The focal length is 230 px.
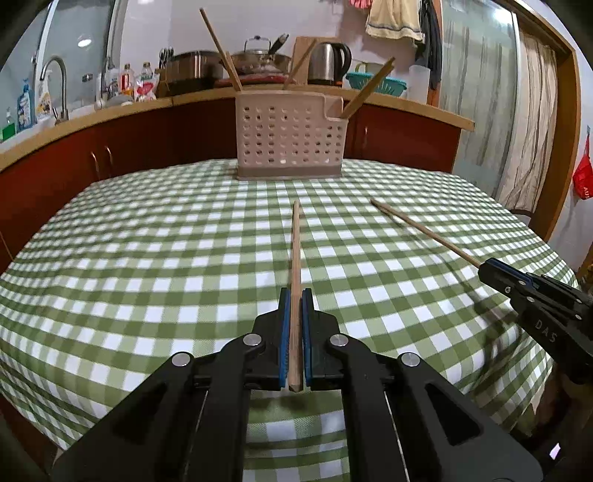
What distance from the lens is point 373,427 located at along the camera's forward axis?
39 mm

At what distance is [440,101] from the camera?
3.529 feet

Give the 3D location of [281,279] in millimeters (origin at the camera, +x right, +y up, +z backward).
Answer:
(-12, -31, -178)

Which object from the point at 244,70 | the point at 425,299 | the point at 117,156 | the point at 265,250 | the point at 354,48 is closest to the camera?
the point at 425,299

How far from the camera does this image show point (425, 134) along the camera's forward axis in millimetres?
600

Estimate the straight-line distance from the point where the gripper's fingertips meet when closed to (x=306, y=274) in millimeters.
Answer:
55

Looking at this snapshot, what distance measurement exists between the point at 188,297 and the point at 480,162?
1.837 metres

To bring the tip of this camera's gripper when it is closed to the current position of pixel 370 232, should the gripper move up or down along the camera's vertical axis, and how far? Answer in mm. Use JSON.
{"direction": "up", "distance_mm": 43}

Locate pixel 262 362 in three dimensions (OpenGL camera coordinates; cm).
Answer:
(-1.1, -4.1, -6.8)

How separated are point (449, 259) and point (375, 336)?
0.455 ft

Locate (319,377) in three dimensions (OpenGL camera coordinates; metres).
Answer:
(0.007, -0.043, -0.063)

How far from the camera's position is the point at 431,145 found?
61.5 cm

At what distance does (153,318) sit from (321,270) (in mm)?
139

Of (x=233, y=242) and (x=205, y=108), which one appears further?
(x=205, y=108)

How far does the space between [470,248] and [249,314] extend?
26.6cm

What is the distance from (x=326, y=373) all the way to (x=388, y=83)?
1.043 metres

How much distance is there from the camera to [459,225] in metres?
0.275

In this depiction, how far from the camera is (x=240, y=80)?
71.3 cm

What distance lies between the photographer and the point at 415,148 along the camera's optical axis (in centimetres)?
63.6

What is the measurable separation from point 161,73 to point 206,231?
3.963 feet

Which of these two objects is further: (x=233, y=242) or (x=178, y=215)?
(x=178, y=215)

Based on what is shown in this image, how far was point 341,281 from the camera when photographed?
0.178m

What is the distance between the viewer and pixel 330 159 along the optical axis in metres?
0.368

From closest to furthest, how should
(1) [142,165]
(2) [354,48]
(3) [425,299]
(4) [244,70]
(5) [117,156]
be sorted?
(3) [425,299] < (5) [117,156] < (1) [142,165] < (4) [244,70] < (2) [354,48]

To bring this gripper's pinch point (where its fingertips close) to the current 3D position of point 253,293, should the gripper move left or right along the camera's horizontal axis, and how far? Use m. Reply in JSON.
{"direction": "left", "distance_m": 0.032}

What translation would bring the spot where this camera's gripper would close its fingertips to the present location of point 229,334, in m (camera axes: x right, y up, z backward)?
(-0.043, -0.026, -0.003)
